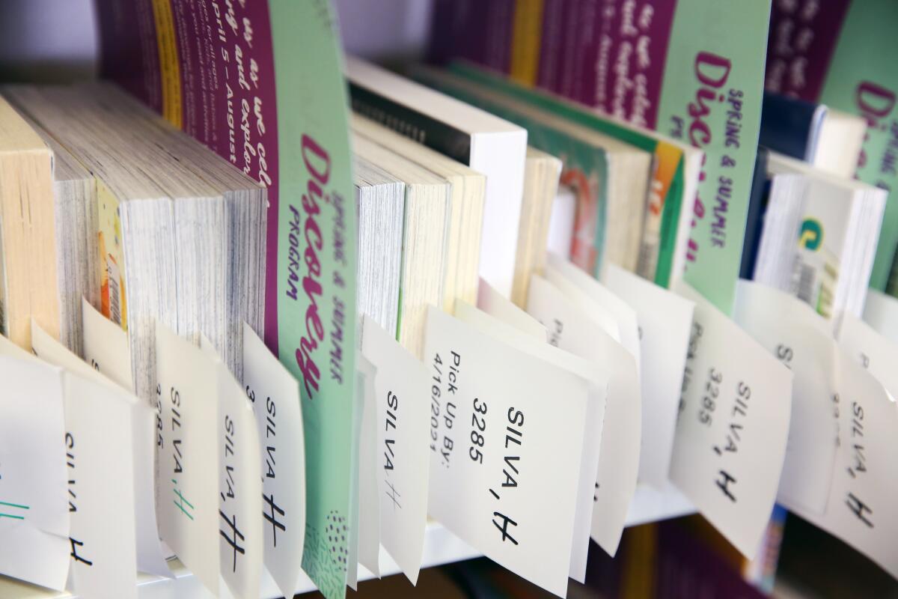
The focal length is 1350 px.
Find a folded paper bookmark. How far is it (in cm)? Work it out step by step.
Location: (655, 365)
Endpoints: (650, 282), (666, 490)
Size in the image = √((666 − 650)² + (490 − 282)²) = 209 px
True size ≈ 7.3 cm
Depth = focal length × true size / size in the image = 1350 × 7.3 / 209 = 47.2 cm
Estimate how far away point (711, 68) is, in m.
0.456
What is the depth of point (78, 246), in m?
0.426
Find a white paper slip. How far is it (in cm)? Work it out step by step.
Location: (616, 404)
Endpoints: (573, 291), (616, 549)
Size in the image = √((616 − 573)² + (549 − 291)²) = 262 px
True size ≈ 8.5 cm
Depth = focal length × true size / size in the image = 1350 × 8.5 / 262 = 43.8 cm
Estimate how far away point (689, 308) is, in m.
0.454
